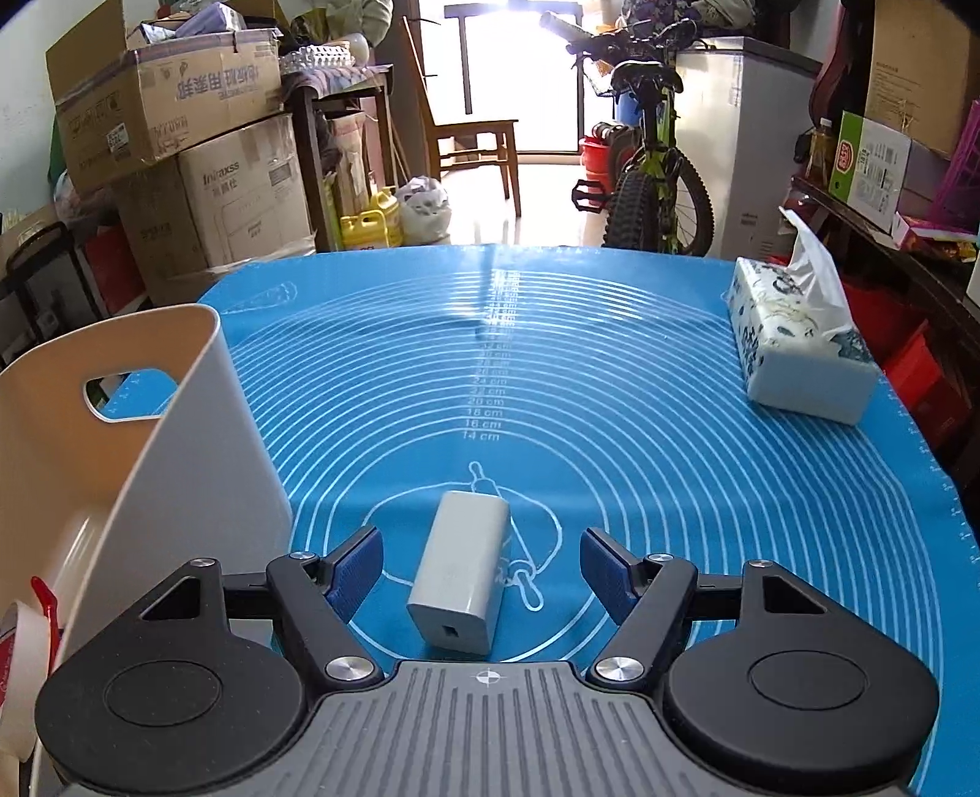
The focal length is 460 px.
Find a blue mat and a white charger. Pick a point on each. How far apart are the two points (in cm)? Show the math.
Blue mat: pixel (552, 368), depth: about 29.7 cm
White charger: pixel (463, 577), depth: about 15.1 cm
Difference in the image plane: about 10.4 cm
Depth difference = 29.7 - 15.1 = 14.6 cm
Straight-line distance = sqrt(difference in the image plane^2 + depth difference^2) = sqrt(10.4^2 + 14.6^2) = 17.9 cm
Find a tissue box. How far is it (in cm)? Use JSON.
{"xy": [803, 362], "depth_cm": 22.8}
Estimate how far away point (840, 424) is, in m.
0.245
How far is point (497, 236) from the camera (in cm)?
165.0
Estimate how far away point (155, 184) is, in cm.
60.0
